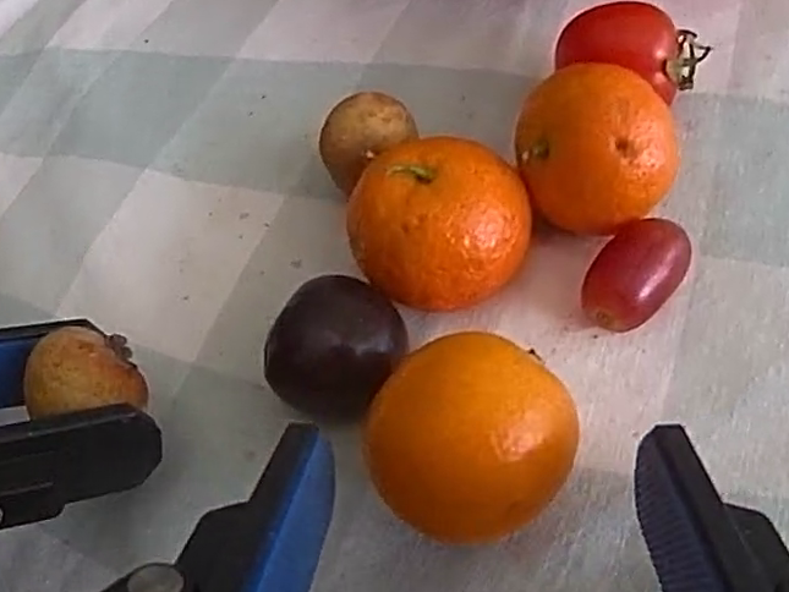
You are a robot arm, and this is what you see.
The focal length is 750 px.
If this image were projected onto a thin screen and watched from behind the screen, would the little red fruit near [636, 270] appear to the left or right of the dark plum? left
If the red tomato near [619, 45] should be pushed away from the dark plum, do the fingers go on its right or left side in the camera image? left
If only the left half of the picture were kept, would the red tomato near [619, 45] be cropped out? yes
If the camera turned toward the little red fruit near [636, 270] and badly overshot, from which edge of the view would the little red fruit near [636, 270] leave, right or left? left
